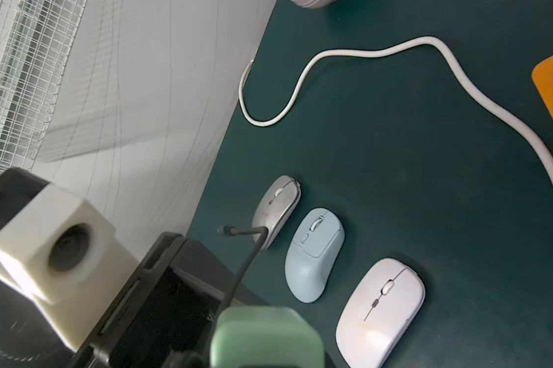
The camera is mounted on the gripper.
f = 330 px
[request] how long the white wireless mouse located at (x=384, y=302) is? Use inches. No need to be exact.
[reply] It's about 4 in long.
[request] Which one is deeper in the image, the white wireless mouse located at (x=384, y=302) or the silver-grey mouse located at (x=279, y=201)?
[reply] The silver-grey mouse is more distant.
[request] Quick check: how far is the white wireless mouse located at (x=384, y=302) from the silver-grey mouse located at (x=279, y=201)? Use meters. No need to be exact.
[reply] The distance is about 0.20 m.
